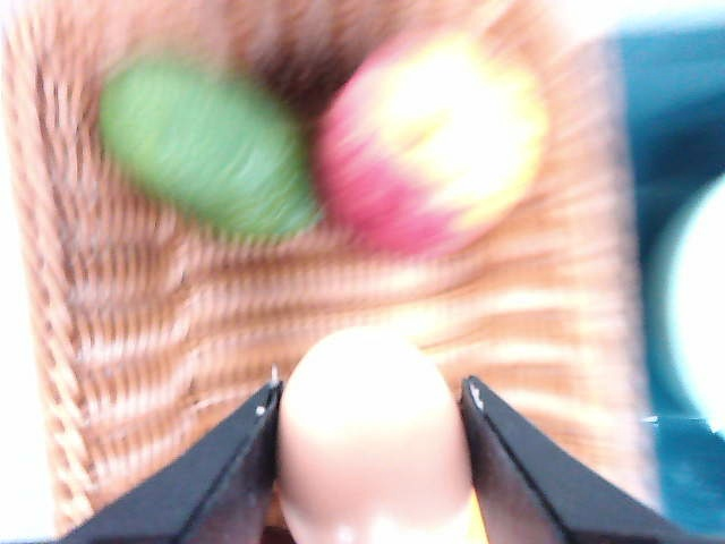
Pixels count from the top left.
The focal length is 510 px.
From where this photo was taken, how far away is pixel (67, 256)? Report lengths in inches.
Answer: 6.8 in.
Which is the more distant of pixel (120, 163) and pixel (186, 223)?
Answer: Pixel (186, 223).
Measure the straight-line distance from pixel (186, 223) to pixel (211, 204). Report lengths in inches.
Answer: 1.8 in.
Out of pixel (627, 107) and pixel (211, 204), which is closer in?
Answer: Pixel (211, 204).
In this image, which is closer: pixel (500, 70) or pixel (448, 444)?
Answer: Pixel (448, 444).
Pixel (627, 107) from pixel (120, 163), distance? Report lengths in inches.
Answer: 8.9 in.
Find the real distance, not the image one, between pixel (500, 70) and pixel (448, 444). Report lengths in inches.
Answer: 5.0 in.
